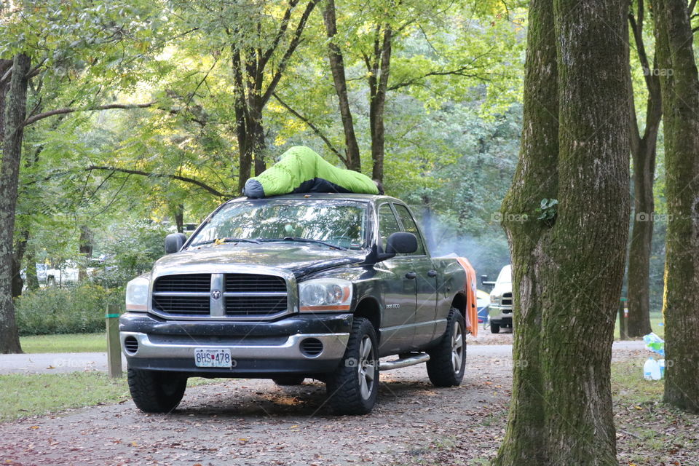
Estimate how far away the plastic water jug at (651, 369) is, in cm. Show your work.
Opposite edges: (651, 357), (651, 380)
True size ≈ 30.8 cm
Size in the image = 380 − 357 = 23 px
Focal length ≈ 920 px
Distance = focal length × true size ÷ size in the image = 920 × 30.8 ÷ 23 = 1232.0 cm
